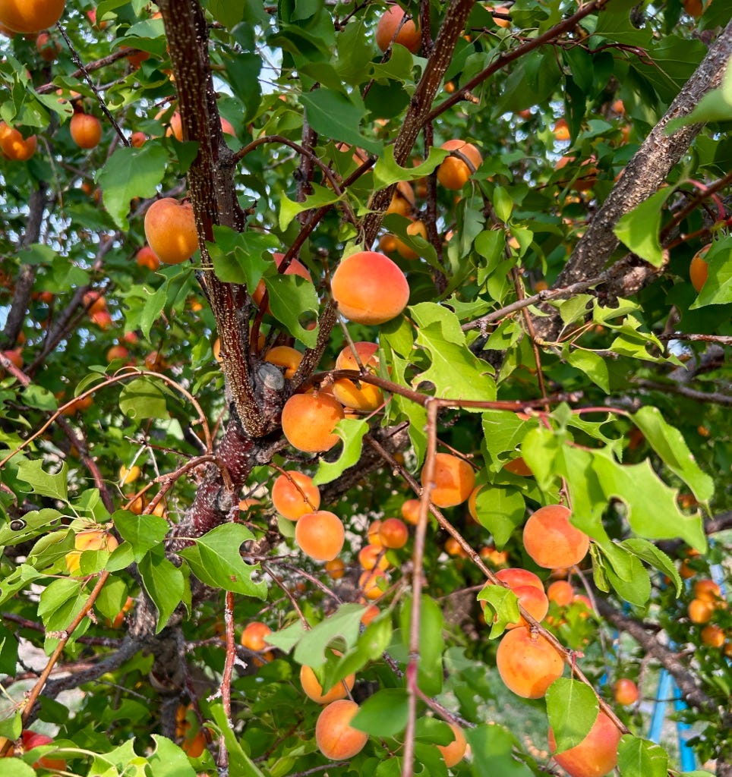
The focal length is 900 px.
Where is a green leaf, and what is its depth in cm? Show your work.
Position in the image: (449, 356)
Endpoints: (418, 303), (480, 400)
Apparent size = √((480 − 418)² + (400 − 303)²) = 115 px
Actual size ≈ 6.3 cm
Distance = focal length × actual size ÷ apparent size = 900 × 6.3 ÷ 115 = 49.3 cm
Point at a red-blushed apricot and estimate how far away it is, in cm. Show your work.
Position in the image: (370, 288)
Endpoints: (336, 270), (405, 306)
Apparent size = √((405 − 336)² + (306 − 270)²) = 78 px
Actual size ≈ 4.5 cm
Distance = focal length × actual size ÷ apparent size = 900 × 4.5 ÷ 78 = 51.9 cm
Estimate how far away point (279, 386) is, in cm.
58.5
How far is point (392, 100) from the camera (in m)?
0.627
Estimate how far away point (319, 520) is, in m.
0.660
